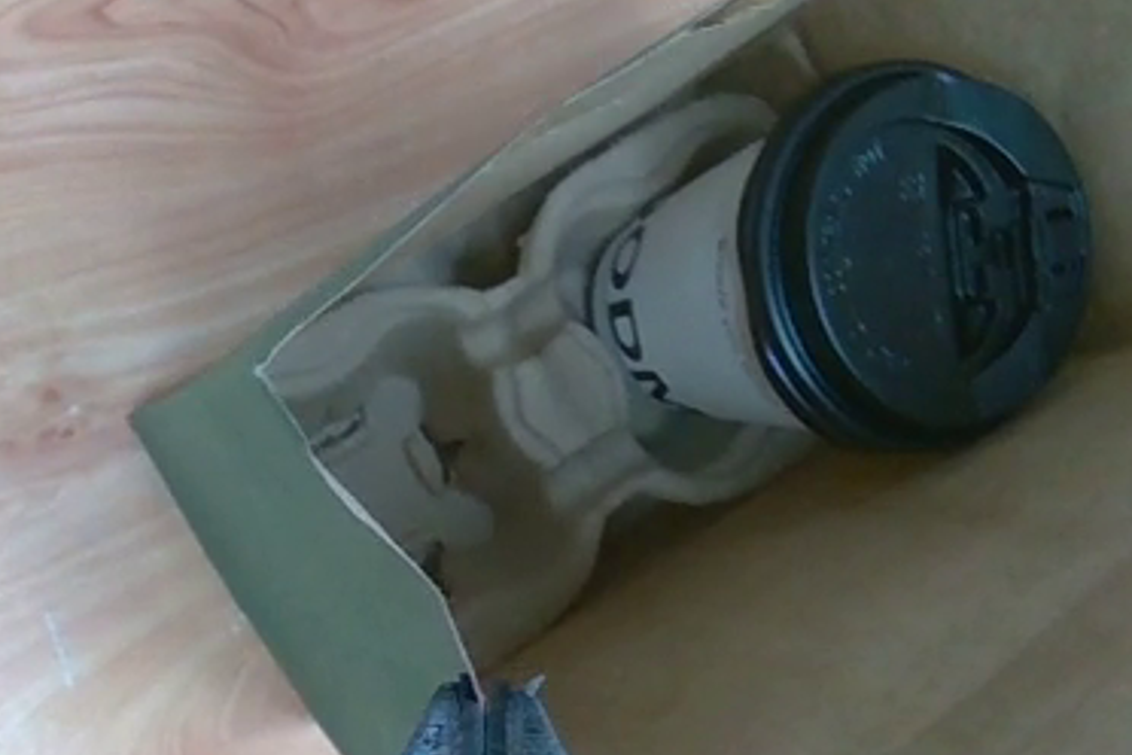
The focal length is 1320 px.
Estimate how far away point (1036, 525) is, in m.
0.254
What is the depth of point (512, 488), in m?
0.393
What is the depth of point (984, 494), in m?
0.286
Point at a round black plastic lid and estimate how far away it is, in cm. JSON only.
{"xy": [917, 226], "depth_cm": 29.2}
